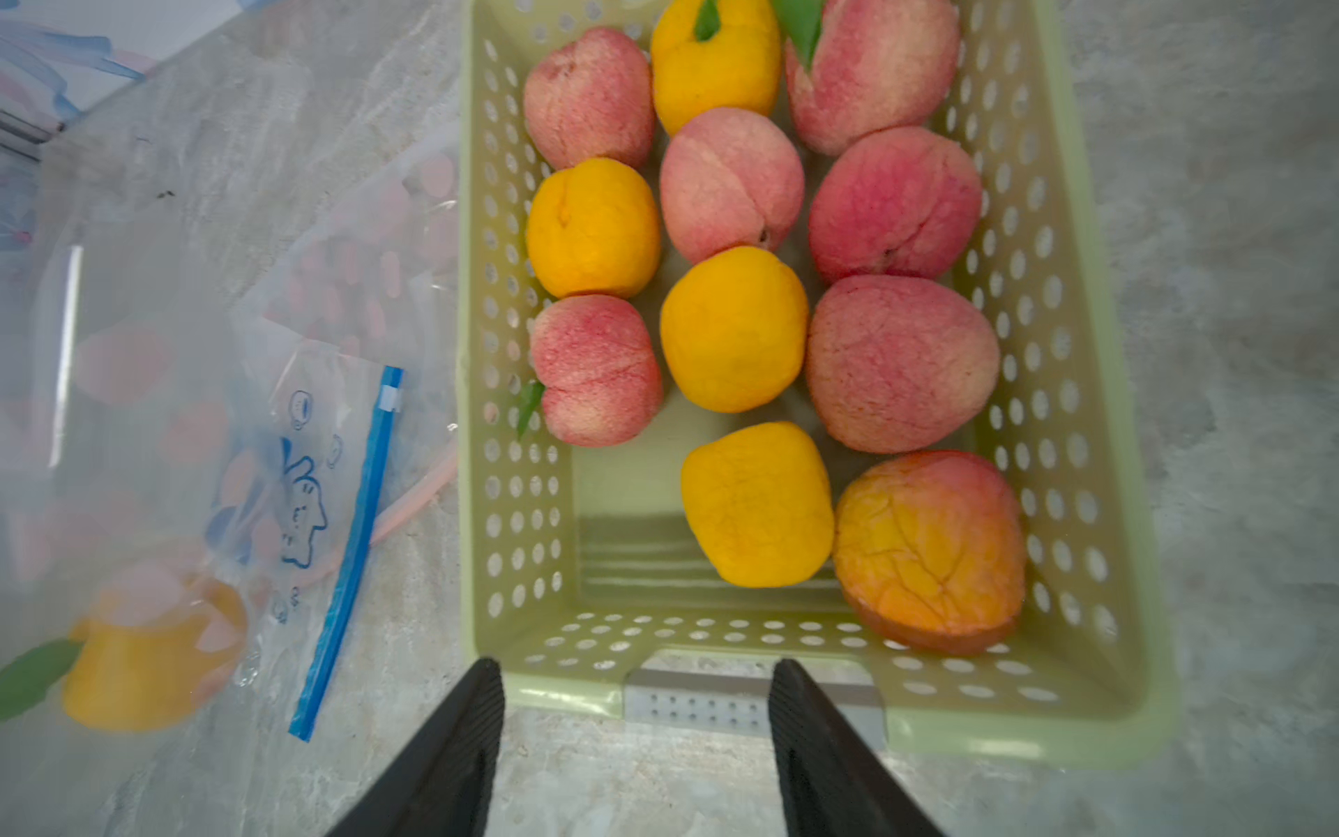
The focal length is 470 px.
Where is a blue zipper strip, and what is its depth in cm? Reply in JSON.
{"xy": [356, 536], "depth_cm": 30.3}
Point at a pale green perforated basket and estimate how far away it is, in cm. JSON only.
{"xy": [507, 464], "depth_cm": 21.2}
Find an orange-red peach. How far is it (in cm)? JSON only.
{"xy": [930, 550], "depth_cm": 15.3}
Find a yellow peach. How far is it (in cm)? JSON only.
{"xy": [156, 653], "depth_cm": 19.2}
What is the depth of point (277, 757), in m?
0.313
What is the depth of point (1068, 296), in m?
0.139
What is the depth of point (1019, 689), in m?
0.136
